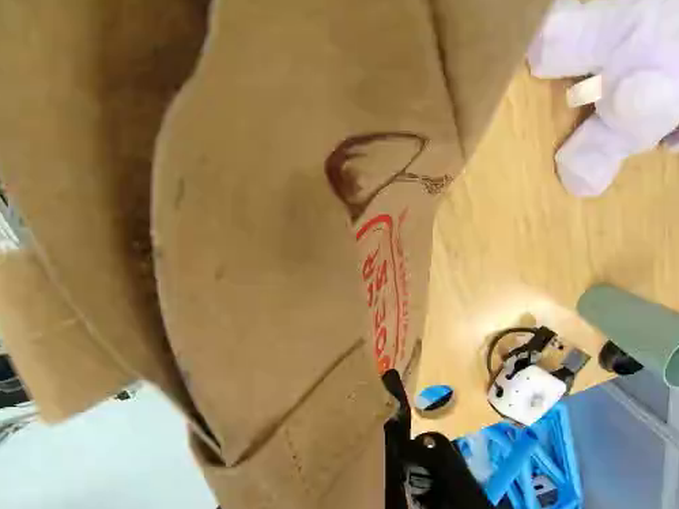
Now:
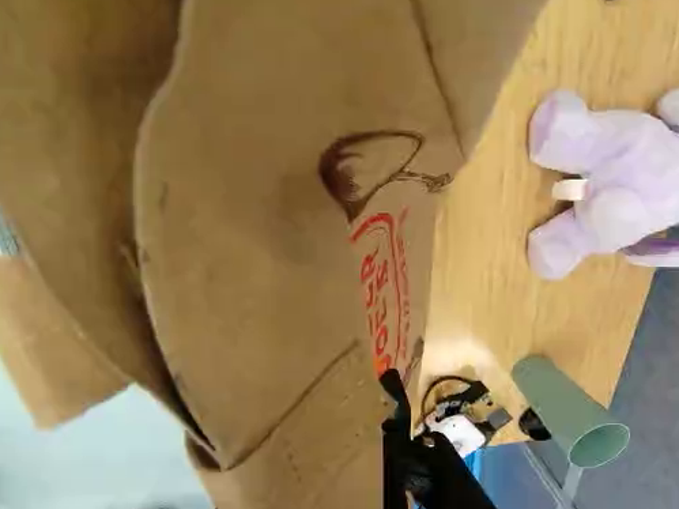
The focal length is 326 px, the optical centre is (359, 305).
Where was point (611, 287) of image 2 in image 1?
[664, 187]
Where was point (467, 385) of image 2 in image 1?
[531, 334]
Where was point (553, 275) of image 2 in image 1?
[593, 191]
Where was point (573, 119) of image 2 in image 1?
[566, 17]
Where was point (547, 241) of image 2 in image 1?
[577, 156]
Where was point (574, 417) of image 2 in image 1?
[660, 335]
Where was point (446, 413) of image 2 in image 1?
[517, 367]
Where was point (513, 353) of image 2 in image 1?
[573, 288]
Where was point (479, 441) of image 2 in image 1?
[560, 390]
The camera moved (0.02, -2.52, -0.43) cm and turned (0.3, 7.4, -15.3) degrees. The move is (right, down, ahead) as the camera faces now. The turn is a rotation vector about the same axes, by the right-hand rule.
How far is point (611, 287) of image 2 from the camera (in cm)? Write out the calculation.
Same point in image 1: (664, 187)
Lens distortion: too large to triangulate
Estimated depth ~ 52.9 cm
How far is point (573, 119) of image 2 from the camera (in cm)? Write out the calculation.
Same point in image 1: (566, 17)
Lens distortion: too large to triangulate
Estimated depth ~ 36.2 cm
